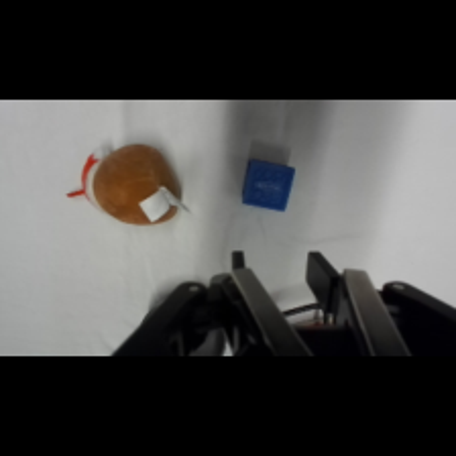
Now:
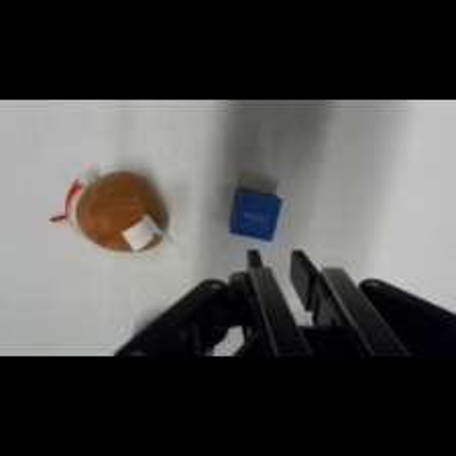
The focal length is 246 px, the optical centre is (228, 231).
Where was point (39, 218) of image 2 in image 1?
[55, 194]
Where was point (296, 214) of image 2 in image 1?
[308, 185]
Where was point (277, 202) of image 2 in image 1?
[290, 172]
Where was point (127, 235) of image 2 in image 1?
[143, 206]
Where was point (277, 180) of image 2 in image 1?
[289, 150]
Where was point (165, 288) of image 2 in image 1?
[180, 259]
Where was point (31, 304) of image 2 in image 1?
[54, 276]
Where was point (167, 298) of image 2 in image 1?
[182, 269]
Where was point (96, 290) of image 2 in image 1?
[114, 262]
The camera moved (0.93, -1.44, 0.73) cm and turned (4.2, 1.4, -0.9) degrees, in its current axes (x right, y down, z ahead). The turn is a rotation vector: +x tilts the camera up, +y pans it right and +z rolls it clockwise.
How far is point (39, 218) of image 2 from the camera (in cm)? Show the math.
In image 1: (55, 194)
Lens distortion: small
Without the rotation = (55, 194) rotated by (-4.2, -1.4, 0.9) degrees = (48, 209)
Shift in x = 48 - 39 = 9 px, too small to triangulate
Estimated depth ≈ 35.1 cm
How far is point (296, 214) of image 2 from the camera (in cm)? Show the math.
In image 1: (308, 185)
Lens distortion: small
Without the rotation = (308, 185) rotated by (-4.2, -1.4, 0.9) degrees = (301, 205)
Shift in y = 205 - 214 = -9 px, too small to triangulate
Estimated depth ≈ 35.1 cm
